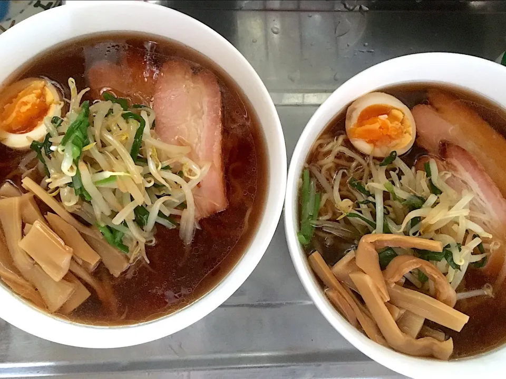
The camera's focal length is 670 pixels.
Prompt: The white egg white at column 373, row 101: how wide? Use meters. Answer in JSON.
Response: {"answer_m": 0.04}

Prompt: Can u tell how long the sliced chashu pork at column 194, row 127 is
Use meters. Answer in JSON.
Response: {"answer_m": 0.10}

Prompt: How far should the jaws open to grab the chopped green onion at column 308, row 208? Use meters. Answer in JSON.
Response: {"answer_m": 0.01}

Prompt: Estimate the soft-boiled egg half at column 380, row 125's real width, not how big it looks in the image. Use meters. Answer in JSON.
Response: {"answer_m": 0.05}

Prompt: The sliced bamboo shoot at column 392, row 327 is how far from the camera? Use meters. Answer in JSON.
Response: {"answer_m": 0.39}

Prompt: What's the spatial distance between the chopped green onion at column 308, row 208 and the sliced chashu pork at column 194, row 127? Use meters. Answer in JSON.
Response: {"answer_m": 0.09}

Prompt: open gripper how much for the sliced chashu pork at column 194, row 127? Use meters. Answer in JSON.
Response: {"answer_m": 0.04}

Prompt: Roughly how long would you say the orange egg yolk at column 381, row 126 is? Use meters. Answer in JSON.
Response: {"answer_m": 0.04}

